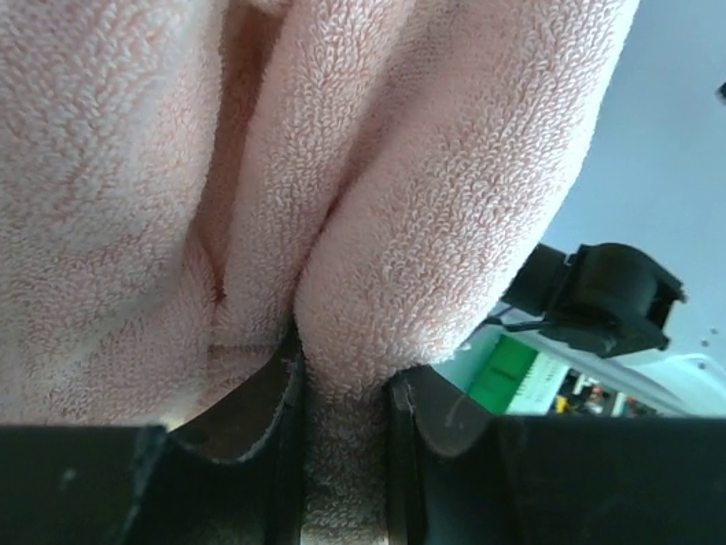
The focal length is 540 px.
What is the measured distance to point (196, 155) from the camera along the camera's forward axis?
0.371ft

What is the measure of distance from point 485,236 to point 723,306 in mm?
741

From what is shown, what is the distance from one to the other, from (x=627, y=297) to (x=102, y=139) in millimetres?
395

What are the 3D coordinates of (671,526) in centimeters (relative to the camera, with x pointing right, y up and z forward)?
(1.8, -1.4, 3.1)

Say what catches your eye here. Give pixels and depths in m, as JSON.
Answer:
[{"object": "salmon-pink terry towel", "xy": [402, 137], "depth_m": 0.110}]

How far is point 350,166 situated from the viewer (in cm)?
12.0

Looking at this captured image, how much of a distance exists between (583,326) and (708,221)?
379 millimetres

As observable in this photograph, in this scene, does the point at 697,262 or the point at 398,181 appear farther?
the point at 697,262

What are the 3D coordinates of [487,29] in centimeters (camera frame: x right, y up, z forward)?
(2.4, 4.6, 10.1)

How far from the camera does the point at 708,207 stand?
663 millimetres

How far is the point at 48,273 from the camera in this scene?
0.11 metres

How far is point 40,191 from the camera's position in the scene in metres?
0.10

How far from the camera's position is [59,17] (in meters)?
0.09

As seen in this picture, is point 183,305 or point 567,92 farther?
point 183,305

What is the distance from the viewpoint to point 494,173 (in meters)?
0.10

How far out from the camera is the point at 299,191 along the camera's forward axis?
11.6 centimetres

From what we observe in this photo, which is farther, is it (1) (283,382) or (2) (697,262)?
(2) (697,262)

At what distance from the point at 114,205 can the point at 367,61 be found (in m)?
0.06
